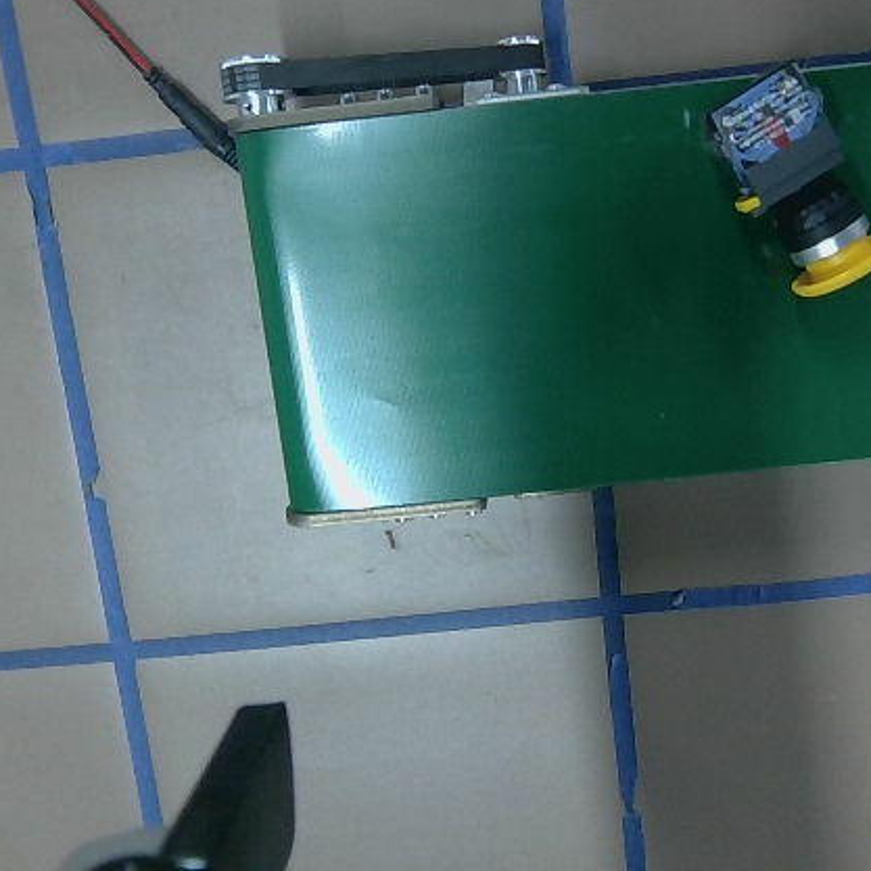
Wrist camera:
- Give the lateral move that would center the gripper on the long dark-green conveyor belt near [523, 295]. Tell me briefly.
- Close to 6 millimeters to the left.
- How far forward is the long dark-green conveyor belt near [523, 295], measured from the fingertips along where the gripper points? Tell me briefly.
- About 216 millimeters.
